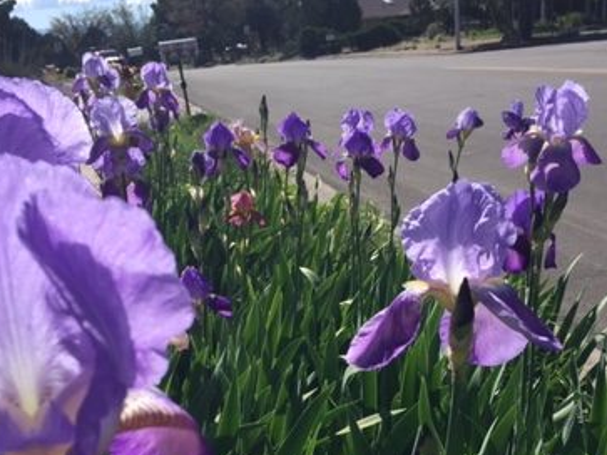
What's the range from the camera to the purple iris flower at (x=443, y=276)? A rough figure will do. approximately 83 centimetres
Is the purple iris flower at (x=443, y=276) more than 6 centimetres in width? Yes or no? yes
